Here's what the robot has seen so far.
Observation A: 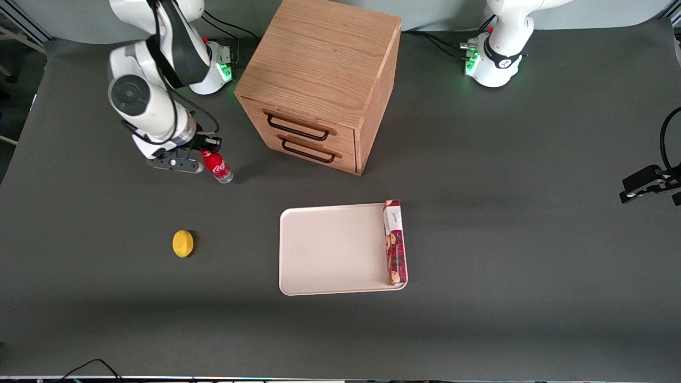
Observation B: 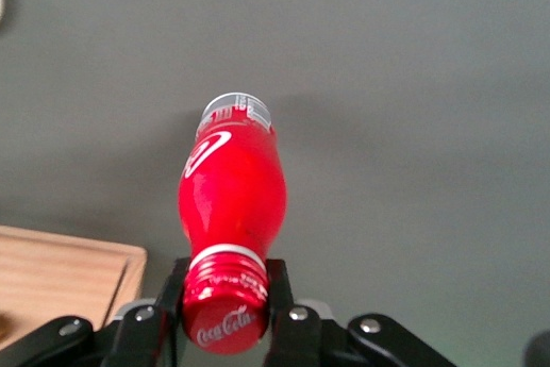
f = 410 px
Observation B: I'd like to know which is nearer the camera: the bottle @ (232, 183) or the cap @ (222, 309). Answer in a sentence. In the comparison between the bottle @ (232, 183) and the cap @ (222, 309), the closer to the camera is the cap.
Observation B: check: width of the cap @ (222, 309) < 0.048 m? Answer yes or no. Yes
